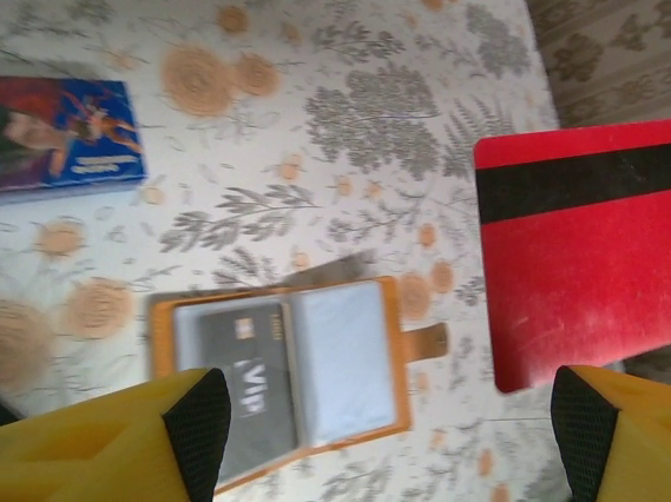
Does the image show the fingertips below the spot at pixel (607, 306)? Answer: Yes.
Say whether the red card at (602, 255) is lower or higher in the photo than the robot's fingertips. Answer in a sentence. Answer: In the photo, the red card at (602, 255) appears higher than the robot's fingertips.
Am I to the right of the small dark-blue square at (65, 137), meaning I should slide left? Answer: Yes.
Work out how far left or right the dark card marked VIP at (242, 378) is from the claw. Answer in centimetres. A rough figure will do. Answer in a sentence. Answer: Measured left/right from the fingertips, the dark card marked VIP at (242, 378) sits 8 centimetres left.
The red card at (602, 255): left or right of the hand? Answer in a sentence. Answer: Relative to the gripper, the red card at (602, 255) is on the right.
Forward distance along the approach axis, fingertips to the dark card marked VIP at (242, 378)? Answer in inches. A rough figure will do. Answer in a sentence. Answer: Depth-wise, along the approach, the dark card marked VIP at (242, 378) lies in front of the fingers by 5 inches.
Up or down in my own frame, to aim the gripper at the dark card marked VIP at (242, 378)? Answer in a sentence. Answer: For pointing at the dark card marked VIP at (242, 378), the required vertical shift in the tool frame is down.
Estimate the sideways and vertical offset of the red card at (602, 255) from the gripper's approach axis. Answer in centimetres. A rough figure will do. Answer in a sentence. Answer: The alignment correction needed for the red card at (602, 255) in the tool frame is 5 centimetres right and 2 centimetres up.
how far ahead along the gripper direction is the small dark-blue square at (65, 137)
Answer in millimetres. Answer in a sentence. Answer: Moving straight along its axis, the tool tip reaches the level of the small dark-blue square at (65, 137) after 128 millimetres.
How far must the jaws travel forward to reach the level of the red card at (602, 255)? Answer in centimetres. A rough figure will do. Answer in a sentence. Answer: Along where the gripper points, the separation between its tips and the red card at (602, 255) is 2 centimetres.
